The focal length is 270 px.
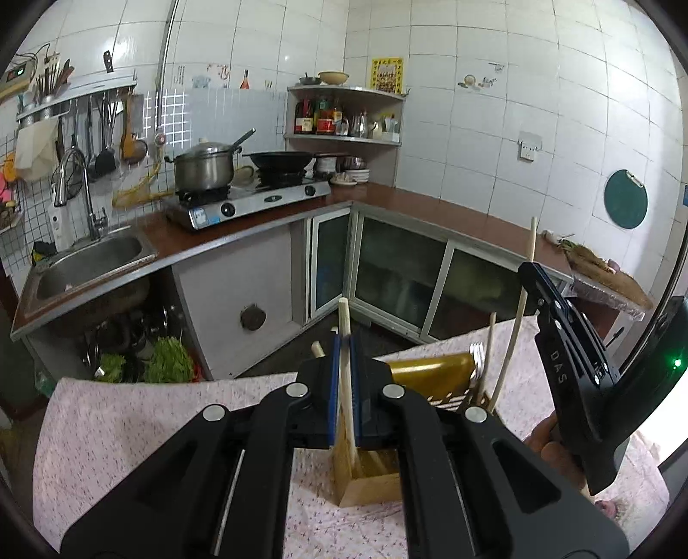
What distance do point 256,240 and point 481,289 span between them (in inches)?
38.98

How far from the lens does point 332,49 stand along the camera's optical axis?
141.5 centimetres

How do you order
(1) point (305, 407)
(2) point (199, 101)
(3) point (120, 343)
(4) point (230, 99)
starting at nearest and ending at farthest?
(1) point (305, 407) < (3) point (120, 343) < (2) point (199, 101) < (4) point (230, 99)

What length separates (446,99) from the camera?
1.288 m

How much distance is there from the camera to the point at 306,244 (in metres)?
1.154

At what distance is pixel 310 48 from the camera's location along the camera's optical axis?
50.38 inches

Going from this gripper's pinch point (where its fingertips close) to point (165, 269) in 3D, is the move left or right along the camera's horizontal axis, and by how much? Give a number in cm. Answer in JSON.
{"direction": "left", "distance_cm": 56.2}

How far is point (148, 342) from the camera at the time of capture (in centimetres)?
103.5

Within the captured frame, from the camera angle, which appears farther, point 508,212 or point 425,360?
point 508,212

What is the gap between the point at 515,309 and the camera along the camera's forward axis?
1.000 metres

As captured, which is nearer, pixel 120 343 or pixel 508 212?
pixel 120 343

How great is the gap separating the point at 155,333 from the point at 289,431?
1.293 meters

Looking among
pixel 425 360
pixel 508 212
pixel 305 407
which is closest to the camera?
pixel 305 407

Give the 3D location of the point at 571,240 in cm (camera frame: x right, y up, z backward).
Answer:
(130.4, 19.1, -110.0)

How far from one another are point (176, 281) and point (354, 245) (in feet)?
3.026

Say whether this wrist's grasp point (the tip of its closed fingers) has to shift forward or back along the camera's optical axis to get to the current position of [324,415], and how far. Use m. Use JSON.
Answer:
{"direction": "back", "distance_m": 0.059}

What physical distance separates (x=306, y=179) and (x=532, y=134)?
1309mm

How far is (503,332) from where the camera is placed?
19.27 inches

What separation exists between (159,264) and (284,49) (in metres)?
1.442

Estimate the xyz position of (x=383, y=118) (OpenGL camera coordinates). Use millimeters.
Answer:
(255, 992, -1484)

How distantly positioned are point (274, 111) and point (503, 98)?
136.2 centimetres

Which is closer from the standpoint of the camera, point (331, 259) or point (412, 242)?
point (412, 242)

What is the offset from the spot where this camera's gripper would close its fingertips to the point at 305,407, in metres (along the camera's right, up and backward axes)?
(-0.012, -0.007, 0.056)

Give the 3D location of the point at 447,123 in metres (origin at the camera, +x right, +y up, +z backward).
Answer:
(0.635, 0.925, -1.355)

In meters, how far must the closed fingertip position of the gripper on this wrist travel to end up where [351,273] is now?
1.361

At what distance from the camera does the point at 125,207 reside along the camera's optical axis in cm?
84.8

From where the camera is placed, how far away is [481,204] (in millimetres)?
1433
